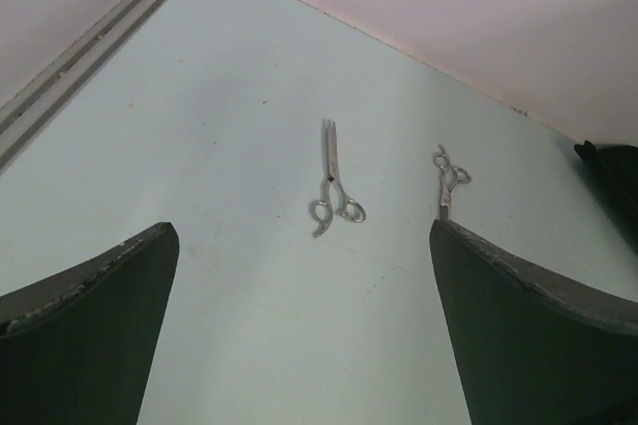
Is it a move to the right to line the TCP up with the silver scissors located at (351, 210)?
Yes.

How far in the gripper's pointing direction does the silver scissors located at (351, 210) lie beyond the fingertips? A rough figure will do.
0.20 metres from the fingertips.

